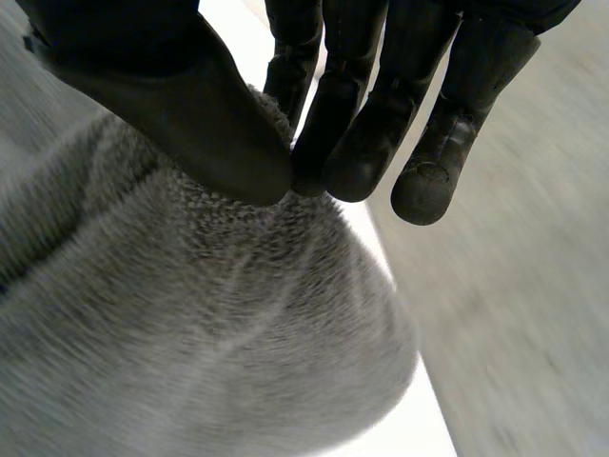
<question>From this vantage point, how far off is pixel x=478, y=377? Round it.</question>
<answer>Approximately 55 centimetres</answer>
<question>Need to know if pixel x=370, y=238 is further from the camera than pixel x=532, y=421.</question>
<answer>Yes</answer>
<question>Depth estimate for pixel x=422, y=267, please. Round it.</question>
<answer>Approximately 64 centimetres</answer>
